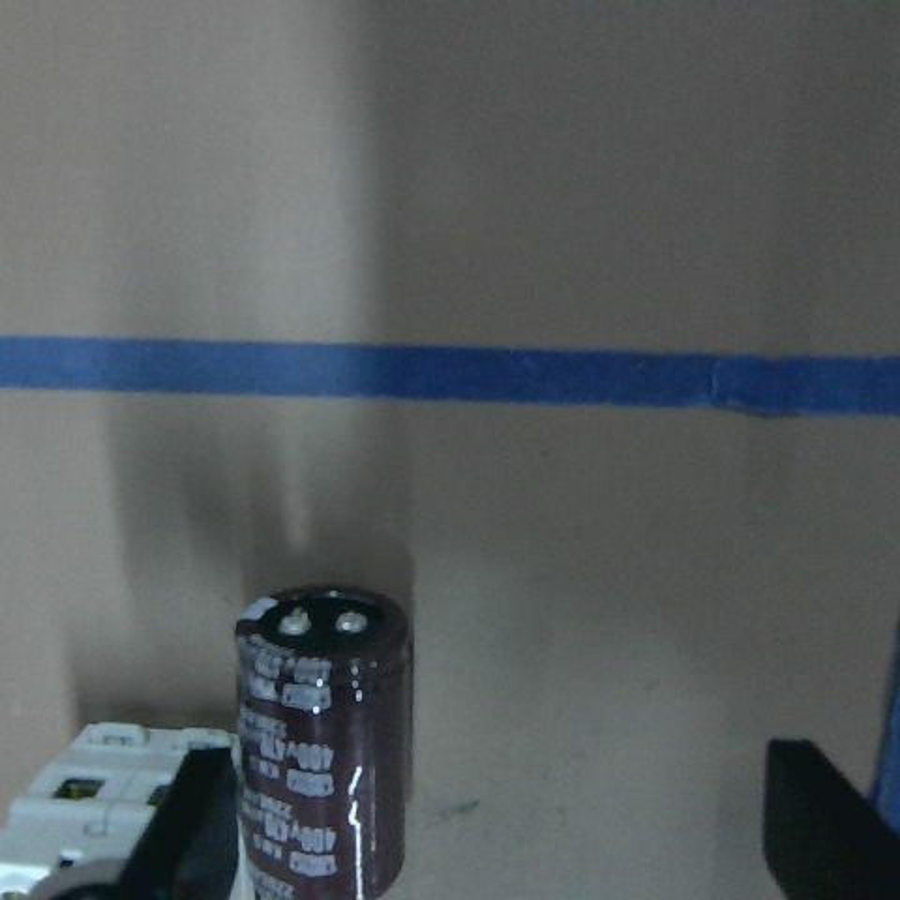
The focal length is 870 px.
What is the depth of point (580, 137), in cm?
15.1
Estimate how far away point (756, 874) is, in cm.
18.7
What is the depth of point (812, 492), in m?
0.16
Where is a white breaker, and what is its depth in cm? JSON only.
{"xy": [85, 810], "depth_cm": 16.5}
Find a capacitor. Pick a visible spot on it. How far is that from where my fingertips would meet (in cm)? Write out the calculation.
Where the fingertips would meet: at (492, 764), depth ~ 16.0 cm
Capacitor: at (321, 651), depth ~ 15.6 cm
Ahead = object depth - fingertip depth = 15.6 - 16.0 = -0.4 cm
Right of the fingertips ~ -3.1 cm
Down from the fingertips ~ -2.2 cm
Total distance = sqrt(ahead**2 + right**2 + down**2) = sqrt((-0.4)**2 + (-3.1)**2 + (-2.2)**2) = 3.8 cm
